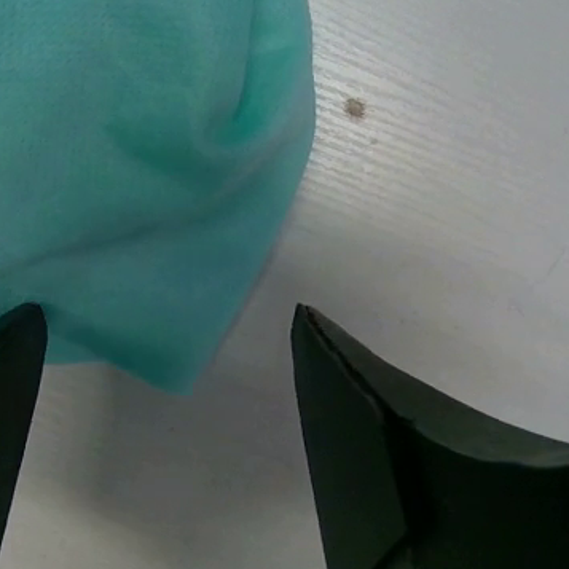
The distance from the camera to the cloth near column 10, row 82 is 6 in.
The cloth is positioned to the gripper's left.
